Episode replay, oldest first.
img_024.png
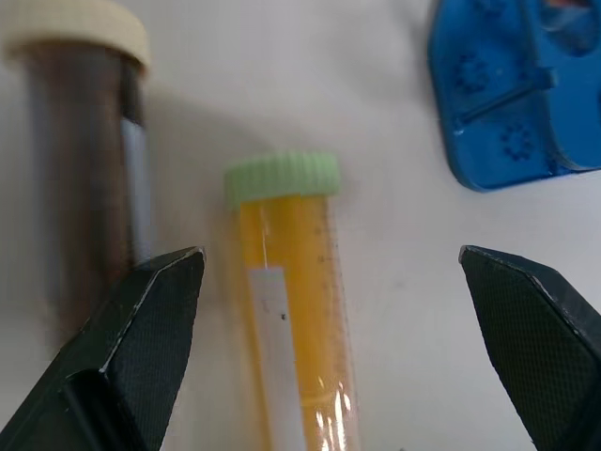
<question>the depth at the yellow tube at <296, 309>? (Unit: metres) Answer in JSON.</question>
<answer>{"result_m": 0.110}</answer>
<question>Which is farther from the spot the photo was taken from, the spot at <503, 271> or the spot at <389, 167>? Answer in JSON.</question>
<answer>{"result": "spot at <389, 167>"}</answer>
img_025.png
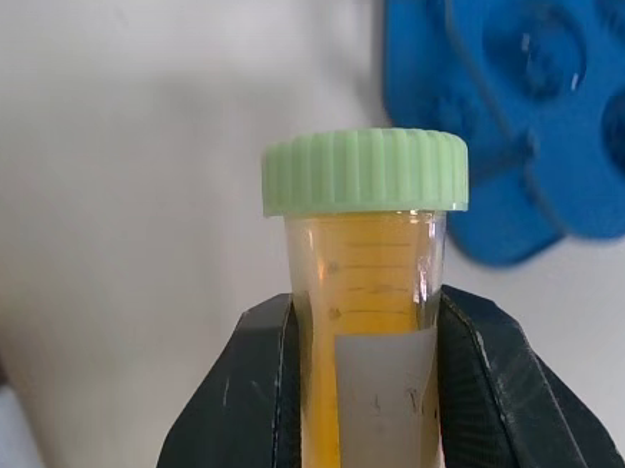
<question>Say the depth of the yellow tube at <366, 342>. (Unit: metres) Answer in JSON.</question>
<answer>{"result_m": 0.083}</answer>
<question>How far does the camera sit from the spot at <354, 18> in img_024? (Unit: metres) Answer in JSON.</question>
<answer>{"result_m": 0.147}</answer>
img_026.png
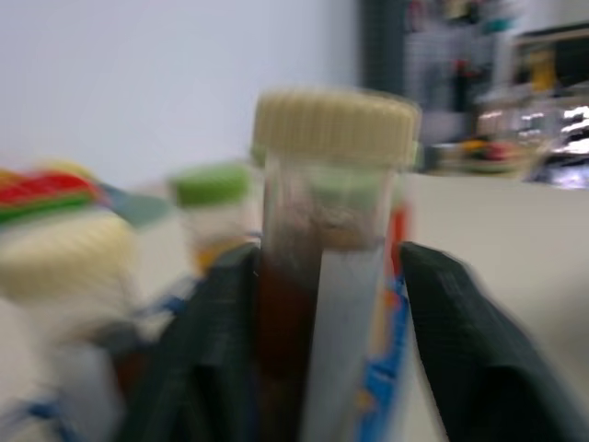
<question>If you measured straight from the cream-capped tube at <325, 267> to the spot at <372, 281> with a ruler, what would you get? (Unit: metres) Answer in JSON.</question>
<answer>{"result_m": 0.013}</answer>
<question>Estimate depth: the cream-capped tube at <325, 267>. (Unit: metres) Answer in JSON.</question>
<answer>{"result_m": 0.082}</answer>
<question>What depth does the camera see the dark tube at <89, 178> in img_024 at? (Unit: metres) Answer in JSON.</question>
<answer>{"result_m": 0.085}</answer>
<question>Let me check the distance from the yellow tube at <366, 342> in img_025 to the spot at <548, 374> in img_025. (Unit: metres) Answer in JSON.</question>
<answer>{"result_m": 0.025}</answer>
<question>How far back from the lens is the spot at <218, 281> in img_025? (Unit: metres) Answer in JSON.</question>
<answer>{"result_m": 0.149}</answer>
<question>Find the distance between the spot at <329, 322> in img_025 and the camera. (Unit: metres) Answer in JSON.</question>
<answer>{"result_m": 0.085}</answer>
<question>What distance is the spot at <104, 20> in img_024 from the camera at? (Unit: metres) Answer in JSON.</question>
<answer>{"result_m": 0.086}</answer>
